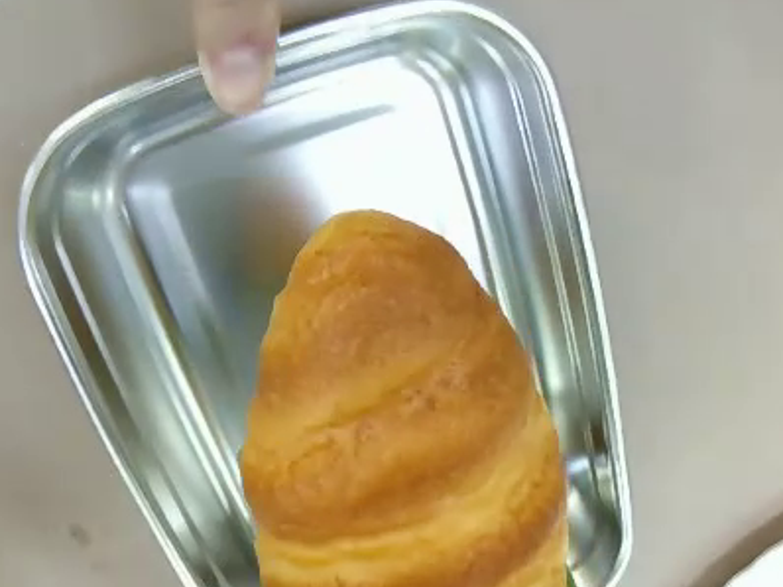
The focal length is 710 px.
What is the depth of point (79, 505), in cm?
23.3
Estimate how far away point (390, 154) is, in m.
0.201
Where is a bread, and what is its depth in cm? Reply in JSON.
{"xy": [406, 467], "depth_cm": 9.8}
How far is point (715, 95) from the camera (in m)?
0.211
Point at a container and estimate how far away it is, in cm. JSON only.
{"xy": [528, 150], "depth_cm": 16.6}
